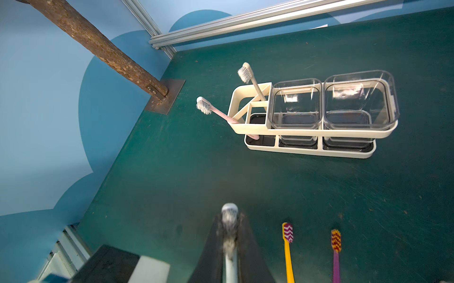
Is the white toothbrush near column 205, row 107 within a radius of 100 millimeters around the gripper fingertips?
No
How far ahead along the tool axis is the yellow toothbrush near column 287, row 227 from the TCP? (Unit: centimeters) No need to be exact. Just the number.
11
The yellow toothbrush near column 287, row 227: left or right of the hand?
right
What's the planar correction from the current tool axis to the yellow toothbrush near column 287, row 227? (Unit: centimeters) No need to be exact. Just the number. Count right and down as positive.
(10, 16)
